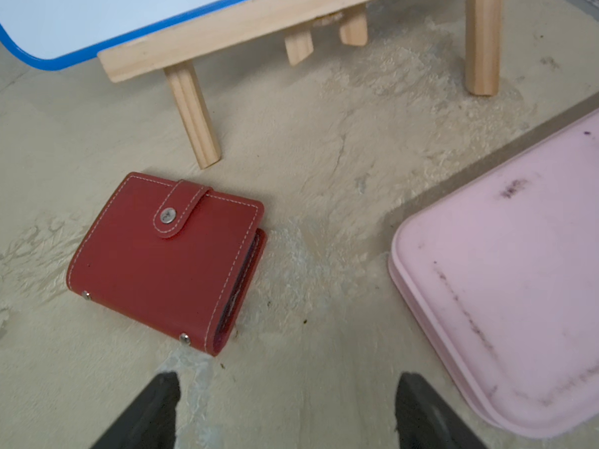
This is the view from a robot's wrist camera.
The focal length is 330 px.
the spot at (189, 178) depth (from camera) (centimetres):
23.2
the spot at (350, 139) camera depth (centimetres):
21.8
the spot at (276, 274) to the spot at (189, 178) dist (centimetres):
9.3
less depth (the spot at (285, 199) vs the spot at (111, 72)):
spot at (111, 72)
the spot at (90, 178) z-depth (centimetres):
25.2
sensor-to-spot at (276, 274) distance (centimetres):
19.4
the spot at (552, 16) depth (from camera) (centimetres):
22.4
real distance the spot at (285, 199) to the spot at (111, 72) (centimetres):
11.4
